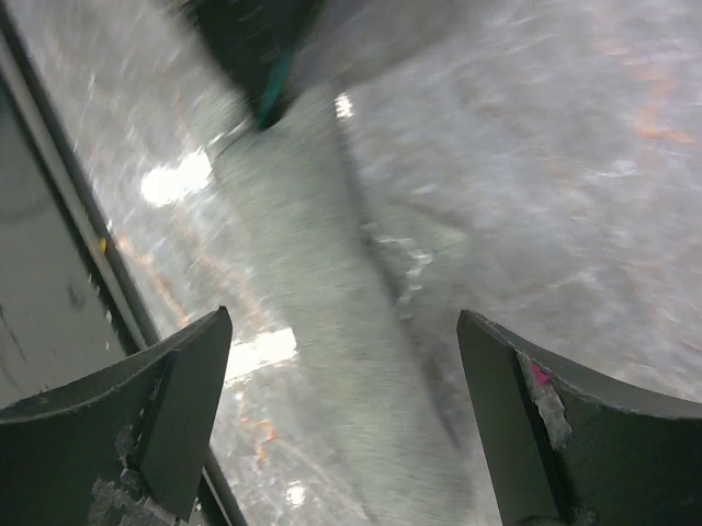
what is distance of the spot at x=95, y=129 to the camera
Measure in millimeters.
Around 243mm.

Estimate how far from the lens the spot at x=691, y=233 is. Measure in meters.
That's 0.231m.

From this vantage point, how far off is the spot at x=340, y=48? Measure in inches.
Roughly 9.0in.

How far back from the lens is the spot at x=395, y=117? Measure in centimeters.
Around 23.1cm.

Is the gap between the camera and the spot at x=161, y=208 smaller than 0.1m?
no

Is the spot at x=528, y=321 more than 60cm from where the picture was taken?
no

